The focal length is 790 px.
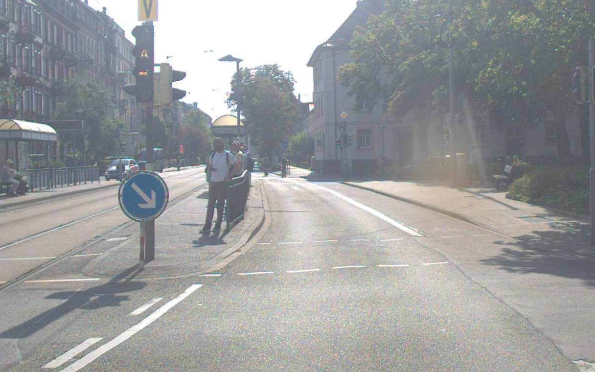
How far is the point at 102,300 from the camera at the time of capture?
28.8 ft

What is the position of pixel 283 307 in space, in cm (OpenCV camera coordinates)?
(-14, 119, 819)

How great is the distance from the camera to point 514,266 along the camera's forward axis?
11.2 m

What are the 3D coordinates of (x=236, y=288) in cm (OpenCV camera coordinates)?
(-72, 116, 958)

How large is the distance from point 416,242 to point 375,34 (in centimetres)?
4349

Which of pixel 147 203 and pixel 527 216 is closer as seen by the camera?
pixel 147 203

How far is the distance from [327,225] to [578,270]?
8635 millimetres

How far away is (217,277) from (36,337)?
365cm

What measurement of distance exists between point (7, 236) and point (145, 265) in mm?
6897

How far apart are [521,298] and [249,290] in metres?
3.11

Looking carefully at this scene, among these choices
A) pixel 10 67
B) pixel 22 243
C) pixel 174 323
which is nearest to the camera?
pixel 174 323

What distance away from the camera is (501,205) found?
21784 millimetres

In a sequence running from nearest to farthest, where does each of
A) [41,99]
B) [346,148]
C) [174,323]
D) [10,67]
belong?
[174,323] < [346,148] < [10,67] < [41,99]

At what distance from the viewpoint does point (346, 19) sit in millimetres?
68859

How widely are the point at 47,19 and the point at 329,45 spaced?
30.9 metres

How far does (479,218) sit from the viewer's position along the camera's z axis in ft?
63.0

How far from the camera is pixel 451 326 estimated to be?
7.16 meters

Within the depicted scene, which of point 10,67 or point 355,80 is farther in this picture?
point 10,67

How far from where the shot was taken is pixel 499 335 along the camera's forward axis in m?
6.77

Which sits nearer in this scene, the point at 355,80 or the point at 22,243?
the point at 22,243

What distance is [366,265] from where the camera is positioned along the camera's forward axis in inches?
443

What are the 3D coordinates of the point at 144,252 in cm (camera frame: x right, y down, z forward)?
(-242, 100, 1281)

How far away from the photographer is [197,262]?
452 inches
